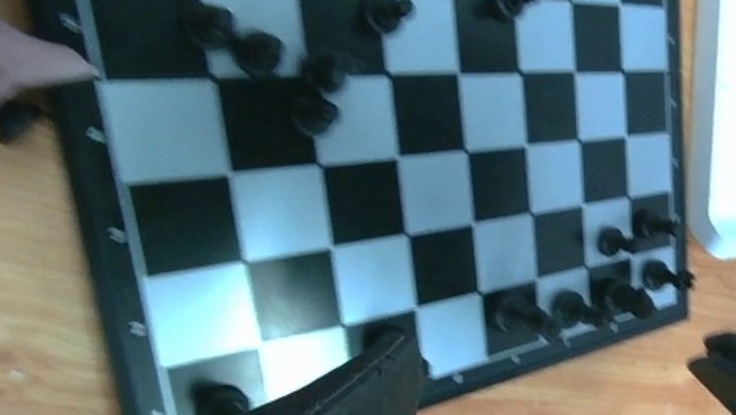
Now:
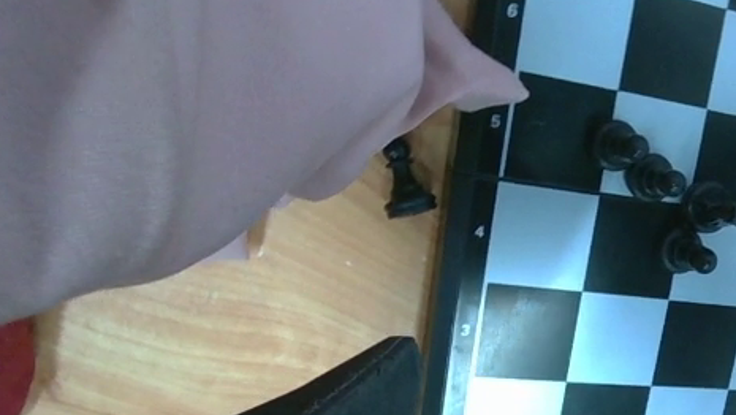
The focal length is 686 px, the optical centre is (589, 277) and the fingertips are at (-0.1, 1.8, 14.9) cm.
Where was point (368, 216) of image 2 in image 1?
out of view
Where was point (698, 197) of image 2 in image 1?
[313, 65]
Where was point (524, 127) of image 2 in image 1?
[110, 27]
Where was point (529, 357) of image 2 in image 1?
[196, 247]
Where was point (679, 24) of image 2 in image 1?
out of view
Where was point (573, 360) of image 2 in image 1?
[244, 240]
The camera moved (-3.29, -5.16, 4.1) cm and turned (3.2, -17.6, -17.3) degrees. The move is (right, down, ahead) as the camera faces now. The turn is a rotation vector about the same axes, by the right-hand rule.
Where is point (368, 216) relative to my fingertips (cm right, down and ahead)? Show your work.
Match in image 1: out of view, so can't triangulate
Depth: about 21.3 cm
Right of the camera = (x - centre x) * depth / focal length = (368 - 589) * 21.3 / 686 = -6.9 cm
Down from the camera = (y - centre y) * depth / focal length = (216 - 277) * 21.3 / 686 = -1.9 cm
Offset = (right, down, depth) - fingertips = (-6.9, -1.9, 21.3) - (-0.1, 1.8, 14.9) = (-6.8, -3.7, 6.4) cm
Between the fingers? no
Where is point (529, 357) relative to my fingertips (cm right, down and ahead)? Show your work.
Match in image 1: (196, 247)
Lens distortion: small
Corrected for the turn = (196, 247) rotated by (-3.2, 17.6, 17.3) degrees = (456, 213)
Parallax in y = 213 - 357 = -144 px
Pixels from centre = 213 - 277 = -64 px
Depth = (focal length * move down - pixels from centre * move ahead) / parallax = (686 * (-5.16) - (-64) * 4.1) / (-144) = (-3539.76 - (-262.4)) / (-144) = -3277.36 / (-144) = 22.8 cm
Right of the camera = (x - centre x) * depth / focal length = (529 - 589) * 22.8 / 686 = -2.0 cm
Down from the camera = (y - centre y) * depth / focal length = (357 - 277) * 22.8 / 686 = 2.7 cm
Offset = (right, down, depth) - fingertips = (-2.0, 2.7, 22.8) - (-0.1, 1.8, 14.9) = (-1.9, 0.9, 7.9) cm
Between the fingers? no
